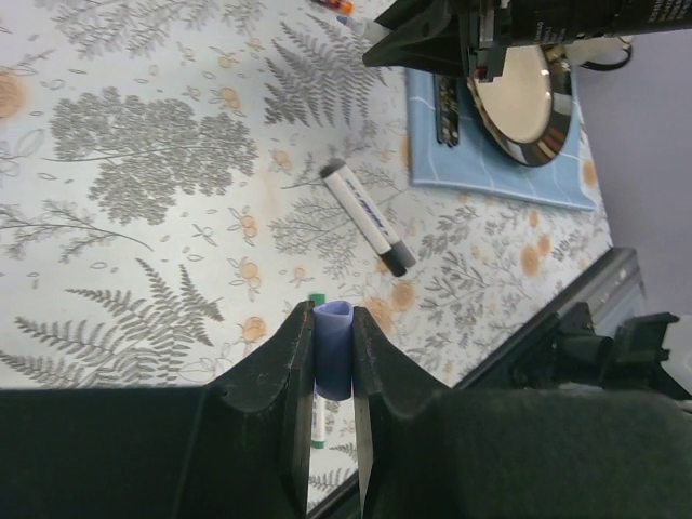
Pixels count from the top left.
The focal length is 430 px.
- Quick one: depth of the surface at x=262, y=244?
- approx. 0.325 m
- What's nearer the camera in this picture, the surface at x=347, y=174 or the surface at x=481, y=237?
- the surface at x=347, y=174
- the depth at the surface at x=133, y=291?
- approx. 0.272 m
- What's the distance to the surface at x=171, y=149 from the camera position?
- approx. 0.290 m
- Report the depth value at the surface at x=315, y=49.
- approx. 0.361 m
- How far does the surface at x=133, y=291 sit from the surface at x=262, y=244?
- approx. 0.096 m
